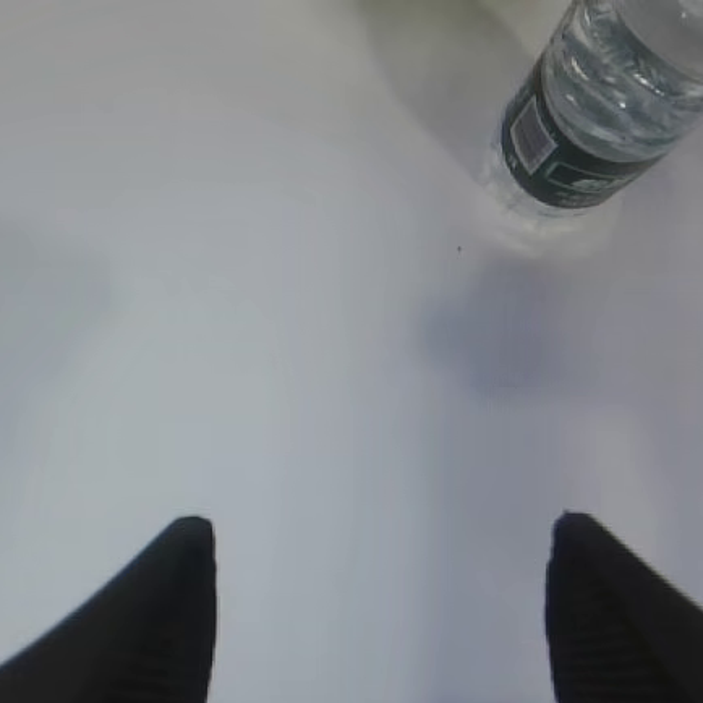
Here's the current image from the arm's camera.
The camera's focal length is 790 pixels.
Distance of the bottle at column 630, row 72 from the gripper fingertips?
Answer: 197 millimetres
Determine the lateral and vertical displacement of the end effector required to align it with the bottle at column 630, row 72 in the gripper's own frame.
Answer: right by 79 millimetres, then up by 68 millimetres
